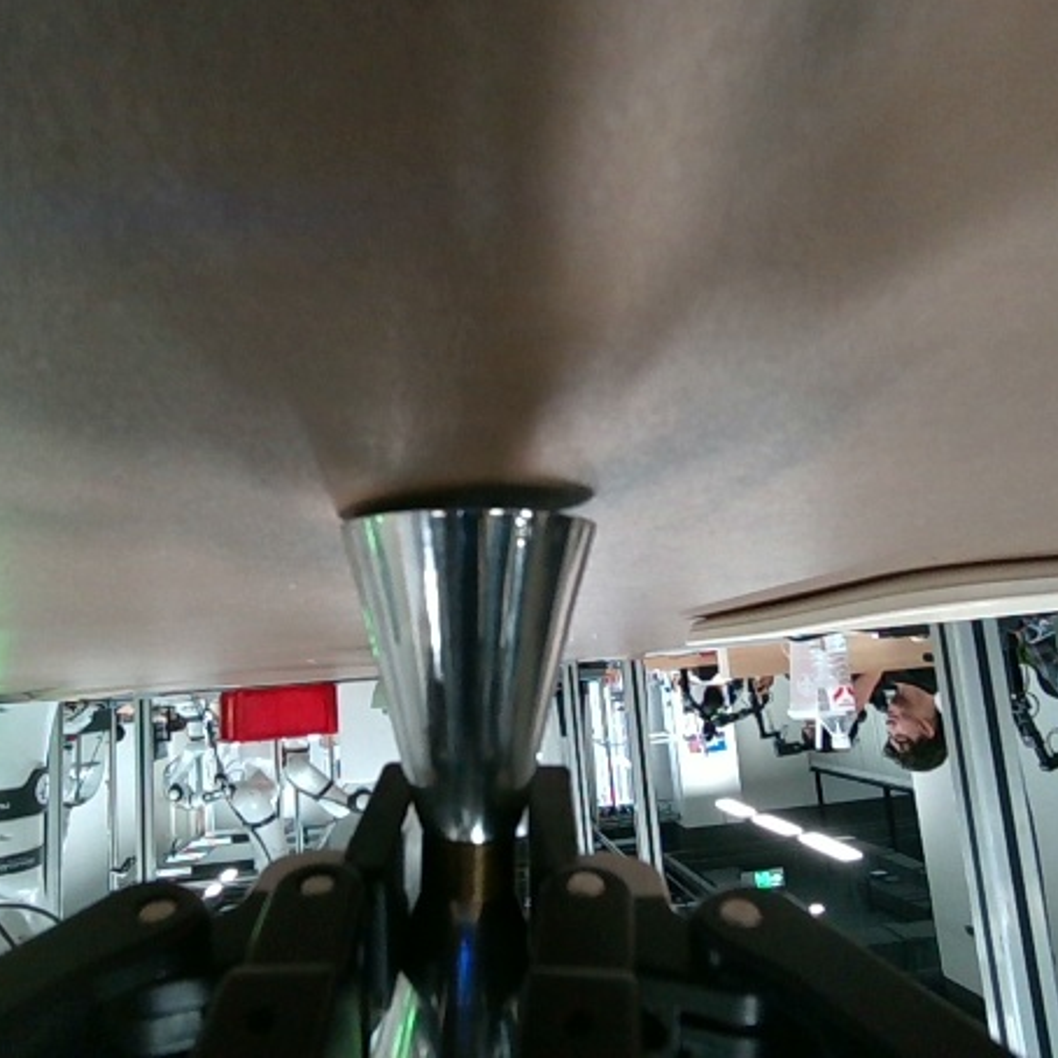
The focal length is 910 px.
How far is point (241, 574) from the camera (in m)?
0.203
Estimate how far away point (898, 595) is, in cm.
33.9
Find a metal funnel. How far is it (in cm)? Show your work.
Position in the image: (467, 590)
Edge pixels: (469, 509), (469, 844)
Size in pixels = 844 − 509 = 335 px
Physical size ≈ 4.9 cm
Depth = focal length × physical size ÷ size in pixels = 910 × 4.9 ÷ 335 = 13.3 cm
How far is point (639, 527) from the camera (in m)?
0.179
